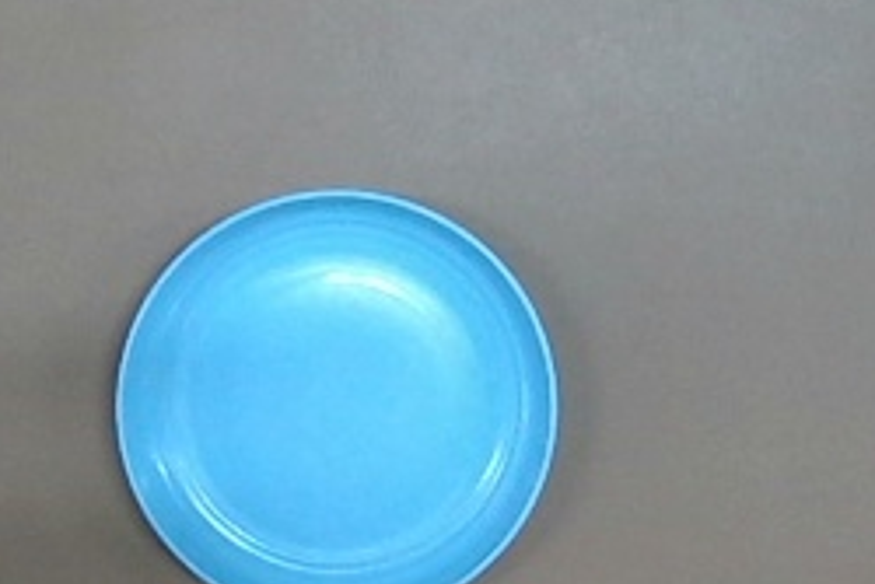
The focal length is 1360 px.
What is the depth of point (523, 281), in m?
0.626
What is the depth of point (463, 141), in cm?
61.8
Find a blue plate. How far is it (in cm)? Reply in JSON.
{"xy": [337, 407], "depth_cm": 62.5}
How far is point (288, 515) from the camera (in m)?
0.630
